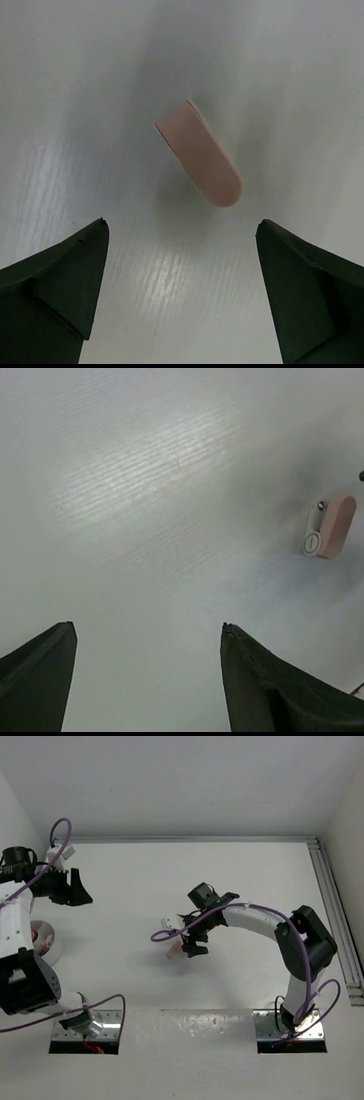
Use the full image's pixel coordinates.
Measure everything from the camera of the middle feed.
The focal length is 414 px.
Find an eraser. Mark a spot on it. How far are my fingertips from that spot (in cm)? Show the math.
Where the fingertips would meet: pixel (143, 634), depth ≈ 14.9 cm
Eraser: pixel (327, 527), depth ≈ 40.8 cm
Ahead = object depth - fingertip depth = 40.8 - 14.9 = 25.9 cm
Right of the fingertips ≈ 17.0 cm
Down from the fingertips ≈ -7.4 cm
Straight-line distance = sqrt(ahead^2 + right^2 + down^2) = sqrt(25.9^2 + 17.0^2 + (-7.4)^2) = 31.9 cm
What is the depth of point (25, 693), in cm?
10.0
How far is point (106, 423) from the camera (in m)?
0.352
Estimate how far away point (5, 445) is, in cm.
32.6
